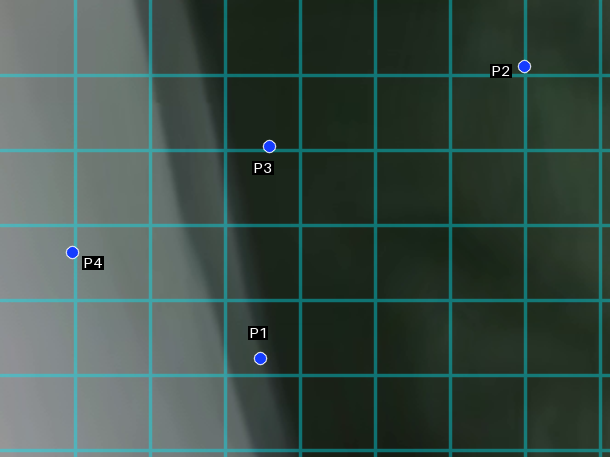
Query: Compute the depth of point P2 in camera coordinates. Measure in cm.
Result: I'd say 16.8 cm.
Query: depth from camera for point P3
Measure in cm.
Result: 17.0 cm.
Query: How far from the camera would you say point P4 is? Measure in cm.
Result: Approximately 15.2 cm.
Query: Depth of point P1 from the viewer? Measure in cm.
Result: Around 17.7 cm.
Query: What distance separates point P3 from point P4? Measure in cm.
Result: Straight line: 3.5 cm.
